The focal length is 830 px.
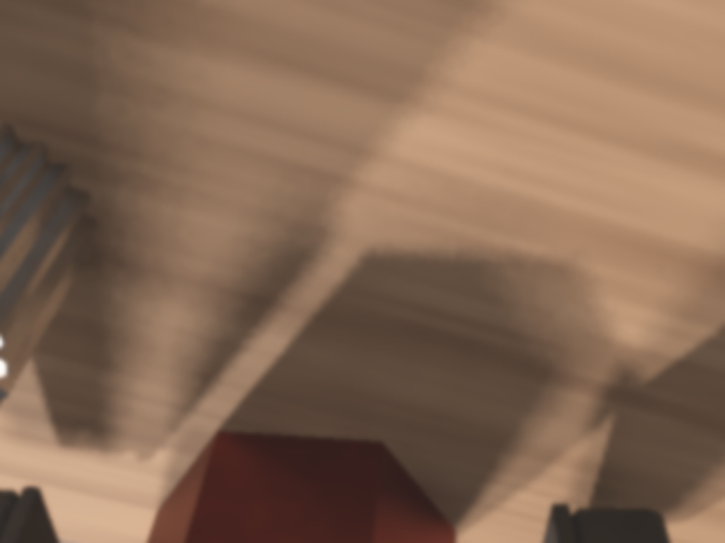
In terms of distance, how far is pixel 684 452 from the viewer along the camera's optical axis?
108mm

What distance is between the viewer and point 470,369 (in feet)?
0.334

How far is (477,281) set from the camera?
0.093 m

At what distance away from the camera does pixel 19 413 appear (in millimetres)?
115

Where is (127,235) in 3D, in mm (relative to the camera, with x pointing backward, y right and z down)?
(-93, -26, -4)

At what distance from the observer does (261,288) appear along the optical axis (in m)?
0.096

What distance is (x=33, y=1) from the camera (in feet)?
0.249

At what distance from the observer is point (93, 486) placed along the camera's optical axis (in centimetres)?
12.5

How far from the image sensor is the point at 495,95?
78 millimetres

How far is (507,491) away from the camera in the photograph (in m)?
0.117
